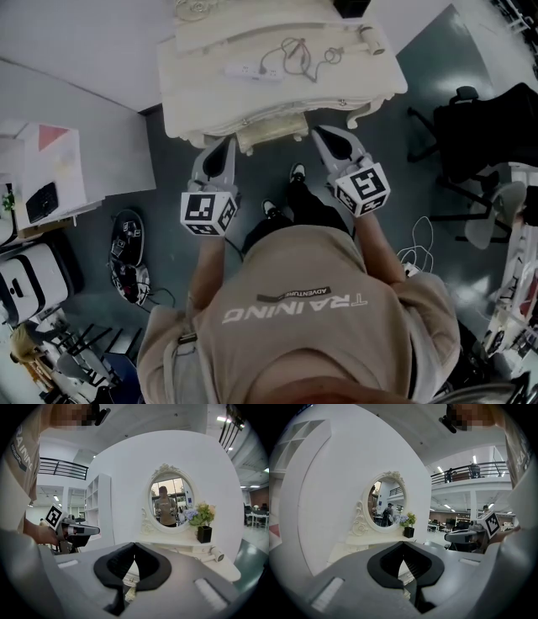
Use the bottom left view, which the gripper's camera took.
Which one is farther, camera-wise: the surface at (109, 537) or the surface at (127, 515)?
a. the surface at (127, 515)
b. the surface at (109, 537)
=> b
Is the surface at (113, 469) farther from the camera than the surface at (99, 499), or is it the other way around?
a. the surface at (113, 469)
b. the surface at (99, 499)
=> a
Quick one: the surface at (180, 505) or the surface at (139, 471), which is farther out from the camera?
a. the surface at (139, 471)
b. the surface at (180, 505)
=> a
